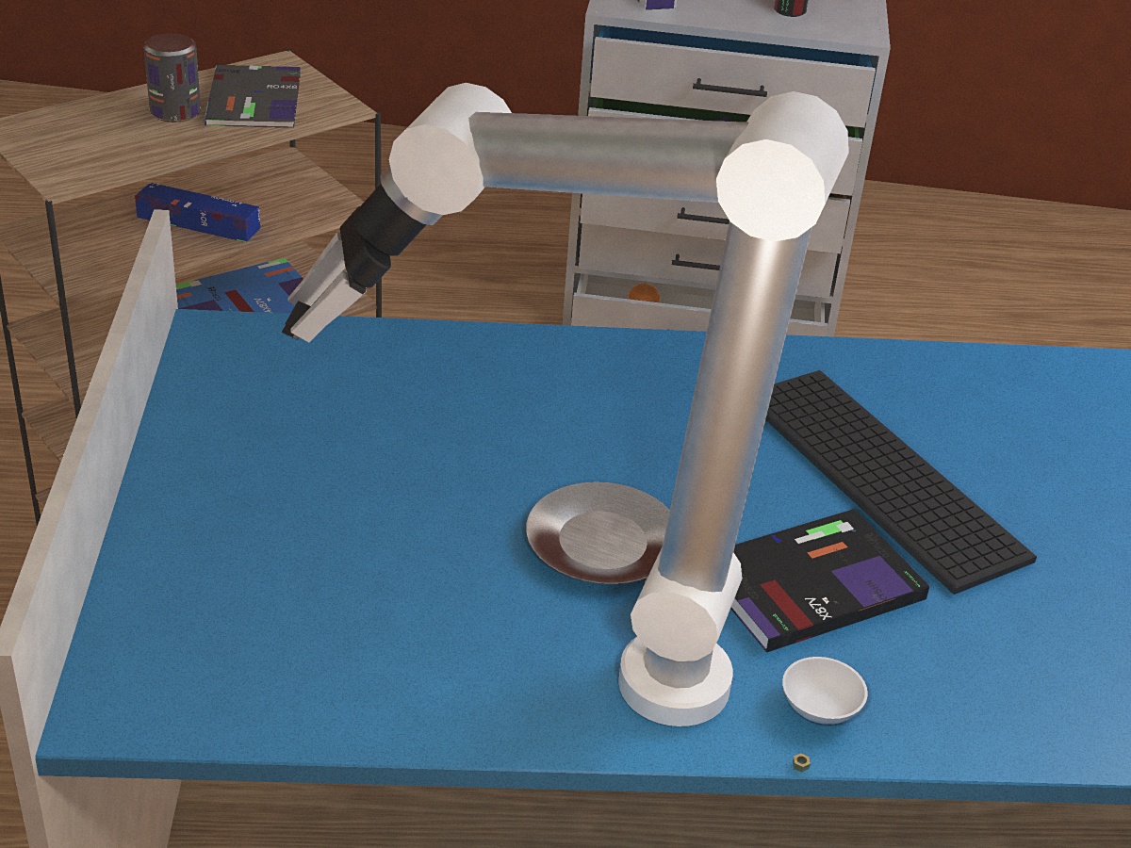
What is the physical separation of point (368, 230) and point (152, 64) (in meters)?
0.915

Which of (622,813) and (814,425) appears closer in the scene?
(814,425)

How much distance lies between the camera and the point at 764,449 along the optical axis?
6.975 ft

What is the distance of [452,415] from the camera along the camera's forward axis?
2.141 meters

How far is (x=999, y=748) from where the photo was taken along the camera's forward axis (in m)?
1.730

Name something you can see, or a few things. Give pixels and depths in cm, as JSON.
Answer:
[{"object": "bowl", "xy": [824, 690], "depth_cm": 177.7}, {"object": "plate", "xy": [598, 531], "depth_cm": 196.6}]

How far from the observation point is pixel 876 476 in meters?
2.073

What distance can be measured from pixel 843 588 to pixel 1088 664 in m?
0.286

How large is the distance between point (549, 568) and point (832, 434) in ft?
1.503

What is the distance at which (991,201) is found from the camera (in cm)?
418.5

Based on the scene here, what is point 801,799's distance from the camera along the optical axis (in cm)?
254.8

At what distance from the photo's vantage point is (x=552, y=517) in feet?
6.470

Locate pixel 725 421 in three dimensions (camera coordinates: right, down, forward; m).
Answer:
(0.148, -0.002, 1.508)

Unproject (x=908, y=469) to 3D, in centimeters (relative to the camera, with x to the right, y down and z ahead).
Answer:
(43.9, 5.9, 208.6)

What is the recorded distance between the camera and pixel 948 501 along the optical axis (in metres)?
2.036

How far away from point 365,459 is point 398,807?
69.0 cm

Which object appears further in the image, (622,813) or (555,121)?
(622,813)
